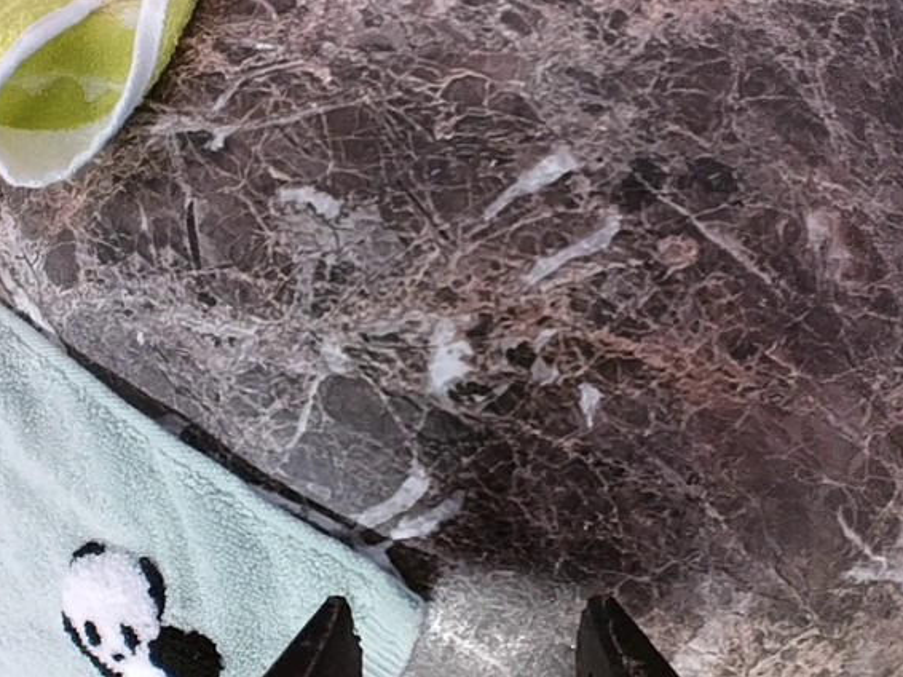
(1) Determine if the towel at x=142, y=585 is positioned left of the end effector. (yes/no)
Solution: Yes.
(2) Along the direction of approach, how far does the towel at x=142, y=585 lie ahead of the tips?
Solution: 0.8 inches.
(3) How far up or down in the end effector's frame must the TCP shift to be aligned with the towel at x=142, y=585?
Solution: 1.0 inches down.
